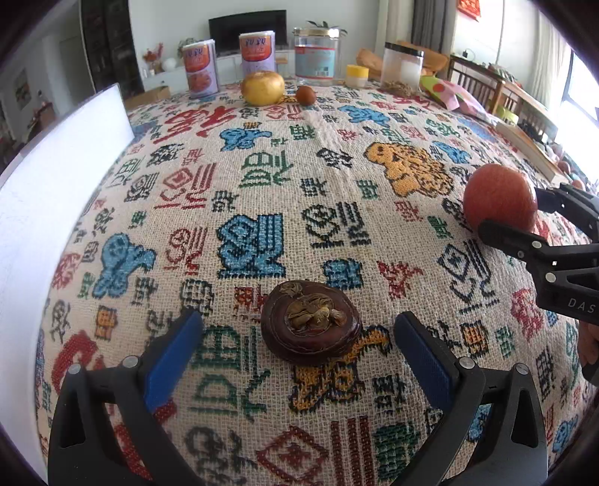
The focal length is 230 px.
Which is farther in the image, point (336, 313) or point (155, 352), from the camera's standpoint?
point (336, 313)

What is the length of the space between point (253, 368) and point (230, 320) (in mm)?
28

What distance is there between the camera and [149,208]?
16.4 cm

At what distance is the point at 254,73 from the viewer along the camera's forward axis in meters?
0.26

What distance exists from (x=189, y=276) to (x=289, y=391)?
0.09 m

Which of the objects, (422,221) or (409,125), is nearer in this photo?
(422,221)

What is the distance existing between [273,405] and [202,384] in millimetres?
36

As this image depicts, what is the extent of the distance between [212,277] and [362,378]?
9.8 cm

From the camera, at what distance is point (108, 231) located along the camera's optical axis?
0.15m

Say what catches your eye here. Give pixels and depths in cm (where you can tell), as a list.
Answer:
- small brown fruit [305,94]: 27.3 cm
- yellow pear [262,88]: 26.2 cm
- dark mangosteen [311,322]: 9.0 cm
- glass jar [315,56]

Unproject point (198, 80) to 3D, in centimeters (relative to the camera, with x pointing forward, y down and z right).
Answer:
(32.4, -31.6, -18.6)

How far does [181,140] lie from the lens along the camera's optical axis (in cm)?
23.6

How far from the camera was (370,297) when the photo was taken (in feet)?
0.39

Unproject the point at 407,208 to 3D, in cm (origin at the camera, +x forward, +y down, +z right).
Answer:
(16.1, -3.0, 8.5)

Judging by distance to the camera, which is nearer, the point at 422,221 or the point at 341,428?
the point at 341,428

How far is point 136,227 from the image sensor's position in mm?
153

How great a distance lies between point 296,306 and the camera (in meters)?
0.09

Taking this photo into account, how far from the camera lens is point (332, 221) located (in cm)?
15.2
